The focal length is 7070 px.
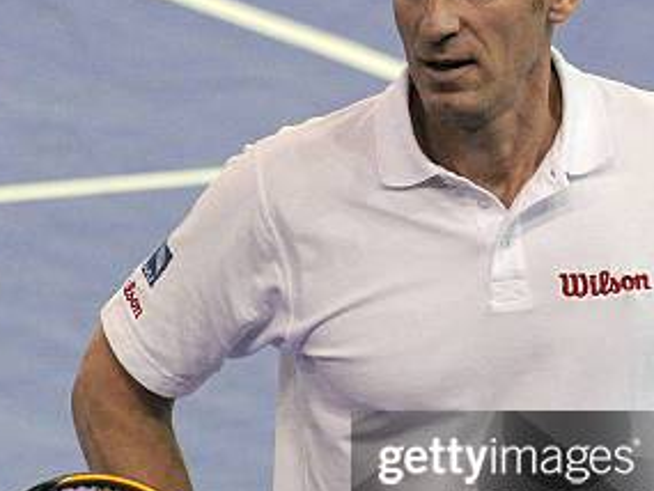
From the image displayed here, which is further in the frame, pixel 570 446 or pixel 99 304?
pixel 99 304

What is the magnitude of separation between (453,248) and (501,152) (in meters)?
0.26

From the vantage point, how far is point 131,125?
2397 centimetres

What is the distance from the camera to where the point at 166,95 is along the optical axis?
80.1ft

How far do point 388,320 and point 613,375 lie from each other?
42cm

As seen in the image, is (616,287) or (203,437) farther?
(203,437)

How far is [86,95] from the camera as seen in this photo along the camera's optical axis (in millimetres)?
24387

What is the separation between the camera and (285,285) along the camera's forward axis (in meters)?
13.0

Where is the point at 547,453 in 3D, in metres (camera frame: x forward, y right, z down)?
(12.94, 0.40, 0.38)

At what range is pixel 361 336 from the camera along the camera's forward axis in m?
12.8

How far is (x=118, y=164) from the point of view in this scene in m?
23.4

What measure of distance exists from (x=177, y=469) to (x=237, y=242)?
69 cm

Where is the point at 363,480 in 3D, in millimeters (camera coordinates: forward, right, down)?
(12733, 66, 424)

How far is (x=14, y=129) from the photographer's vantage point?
23.9 metres

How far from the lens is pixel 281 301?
13054 millimetres

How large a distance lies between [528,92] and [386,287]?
1.65 feet

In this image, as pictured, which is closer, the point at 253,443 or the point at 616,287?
the point at 616,287

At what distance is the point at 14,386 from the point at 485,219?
27.0ft

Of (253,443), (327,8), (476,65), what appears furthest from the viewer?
(327,8)

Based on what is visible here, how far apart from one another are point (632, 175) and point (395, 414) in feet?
2.09

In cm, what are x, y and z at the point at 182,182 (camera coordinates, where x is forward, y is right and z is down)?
(2322, -48, -21)

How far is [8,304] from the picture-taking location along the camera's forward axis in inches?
858

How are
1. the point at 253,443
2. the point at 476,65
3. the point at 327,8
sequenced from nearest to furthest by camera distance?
the point at 476,65 → the point at 253,443 → the point at 327,8
